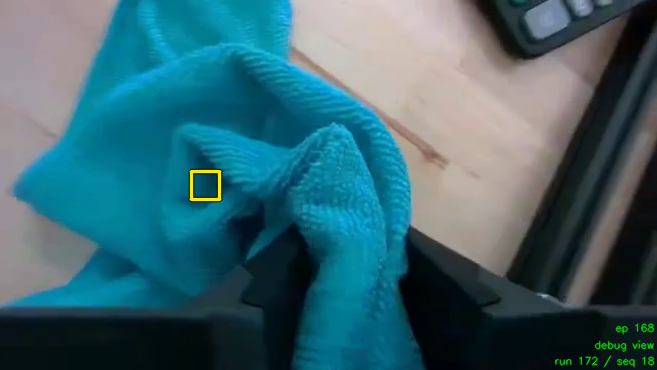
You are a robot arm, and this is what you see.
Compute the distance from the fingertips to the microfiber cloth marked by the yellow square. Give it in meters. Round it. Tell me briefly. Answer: 0.06 metres away.
